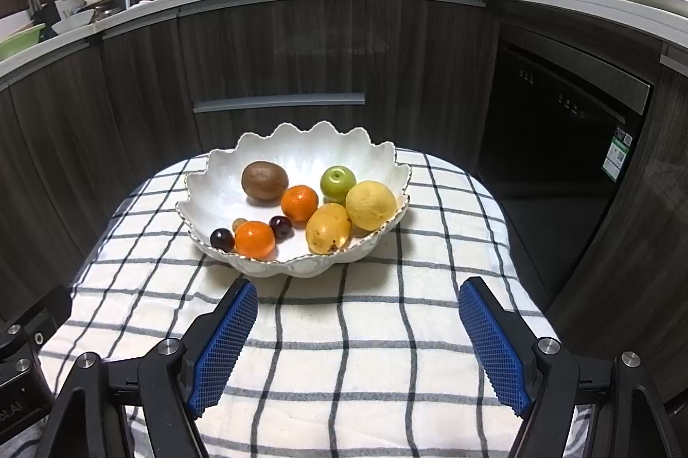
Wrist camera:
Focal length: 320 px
Query: Looking at this image, is the lemon too wide for a gripper whose fingers open to 1.6 inches? True or false?
Result: True.
Query: Where is the checked cloth at (353, 356) vertically in the frame compared to the brown kiwi, up or down?
Result: Down.
Query: does moving the dishwasher to the yellow mango mean bringing it closer to the camera or farther from the camera?
Result: Closer.
Query: Which way does the yellow mango have to go in the picture to reach the dishwasher? Up or down?
Result: Up.
Query: If a person carried the brown kiwi to the checked cloth at (353, 356), would they be moving it farther from the camera or closer to the camera?
Result: Closer.
Query: Thinking about the dishwasher, would the lemon need to go farther away from the camera or closer to the camera to end up in the same spot?
Result: Farther.
